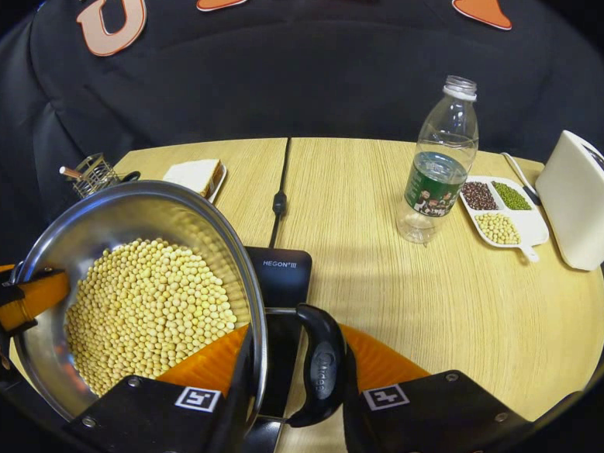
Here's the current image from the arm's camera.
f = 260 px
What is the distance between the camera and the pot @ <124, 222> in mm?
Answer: Its depth is about 191 mm.
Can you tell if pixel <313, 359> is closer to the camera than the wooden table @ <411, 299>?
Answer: yes
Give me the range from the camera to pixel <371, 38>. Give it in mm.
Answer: 325 mm, roughly.
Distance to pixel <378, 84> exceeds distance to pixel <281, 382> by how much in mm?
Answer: It's 265 mm farther away.
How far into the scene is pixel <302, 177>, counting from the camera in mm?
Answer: Roughly 350 mm.
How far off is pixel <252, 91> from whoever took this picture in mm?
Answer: The depth is 458 mm.
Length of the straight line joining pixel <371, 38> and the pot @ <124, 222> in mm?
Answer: 518 mm or so.
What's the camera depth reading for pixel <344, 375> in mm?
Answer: Roughly 85 mm.
